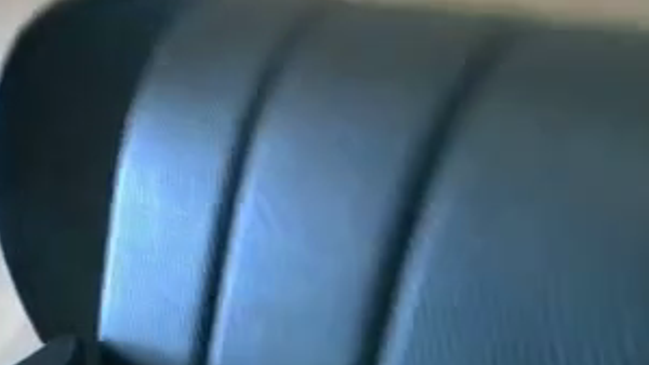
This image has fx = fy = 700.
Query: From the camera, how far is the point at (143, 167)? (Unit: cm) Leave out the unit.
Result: 9.0
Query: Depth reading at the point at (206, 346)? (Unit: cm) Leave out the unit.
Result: 8.4
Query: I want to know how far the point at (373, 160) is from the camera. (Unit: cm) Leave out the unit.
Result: 7.5
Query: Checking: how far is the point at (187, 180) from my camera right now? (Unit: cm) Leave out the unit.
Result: 8.6
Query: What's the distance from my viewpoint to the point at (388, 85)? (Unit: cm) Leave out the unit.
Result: 7.7
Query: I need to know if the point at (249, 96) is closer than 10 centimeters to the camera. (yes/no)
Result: Yes
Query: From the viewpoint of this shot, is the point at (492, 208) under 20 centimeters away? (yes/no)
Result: Yes
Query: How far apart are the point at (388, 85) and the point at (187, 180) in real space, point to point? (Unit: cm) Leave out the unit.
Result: 2.7
